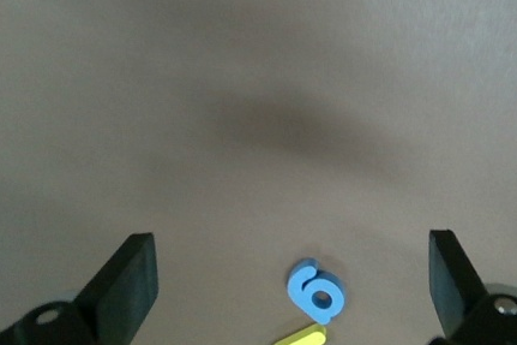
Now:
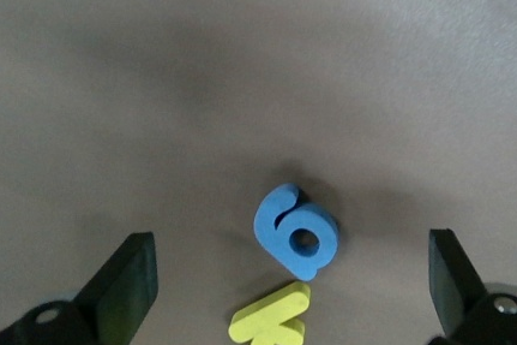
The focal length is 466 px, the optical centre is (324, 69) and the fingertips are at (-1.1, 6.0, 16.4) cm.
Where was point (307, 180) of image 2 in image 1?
[323, 257]
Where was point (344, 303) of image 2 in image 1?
[352, 341]
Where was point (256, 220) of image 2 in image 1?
[288, 285]
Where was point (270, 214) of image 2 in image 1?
[298, 281]
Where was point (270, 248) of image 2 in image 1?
[298, 302]
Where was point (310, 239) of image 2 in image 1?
[326, 298]
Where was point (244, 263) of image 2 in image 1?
[280, 311]
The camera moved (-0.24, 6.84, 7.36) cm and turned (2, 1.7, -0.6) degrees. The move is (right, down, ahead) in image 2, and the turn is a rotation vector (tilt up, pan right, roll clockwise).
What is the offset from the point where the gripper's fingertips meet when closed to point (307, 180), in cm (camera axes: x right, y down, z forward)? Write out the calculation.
In image 1: (323, 257)
Lens distortion: small
Without the rotation = (323, 257) rotated by (-2, -1.7, 0.6) degrees = (307, 276)
Parallax in y = 276 - 180 = 96 px
Pixels from centre = 276 - 69 = 207 px
Depth = (focal length * move down - pixels from centre * move ahead) / parallax = (466 * 6.84 - 207 * 7.36) / 96 = (3187.44 - 1523.52) / 96 = 1663.92 / 96 = 17.3 cm
Right of the camera = (x - centre x) * depth / focal length = (307 - 324) * 17.3 / 466 = -0.6 cm
Down from the camera = (y - centre y) * depth / focal length = (180 - 69) * 17.3 / 466 = 4.1 cm
From the fingertips = (right, down, depth) - fingertips = (-0.6, 4.1, 17.3) - (-1.1, 6.0, 16.4) = (0.5, -1.9, 0.9) cm
Between the fingers? maybe
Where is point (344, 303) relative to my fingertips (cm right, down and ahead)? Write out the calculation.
In image 1: (352, 341)
Lens distortion: small
Without the rotation = (352, 341) rotated by (-2, -1.7, 0.6) degrees = (336, 363)
Parallax in y = 363 - 303 = 60 px
Pixels from centre = 363 - 69 = 294 px
Depth = (focal length * move down - pixels from centre * move ahead) / parallax = (466 * 6.84 - 294 * 7.36) / 60 = (3187.44 - 2163.84) / 60 = 1023.6 / 60 = 17.1 cm
Right of the camera = (x - centre x) * depth / focal length = (344 - 324) * 17.1 / 466 = 0.7 cm
Down from the camera = (y - centre y) * depth / focal length = (303 - 69) * 17.1 / 466 = 8.6 cm
From the fingertips = (right, down, depth) - fingertips = (0.7, 8.6, 17.1) - (-1.1, 6.0, 16.4) = (1.8, 2.6, 0.7) cm
Between the fingers? no
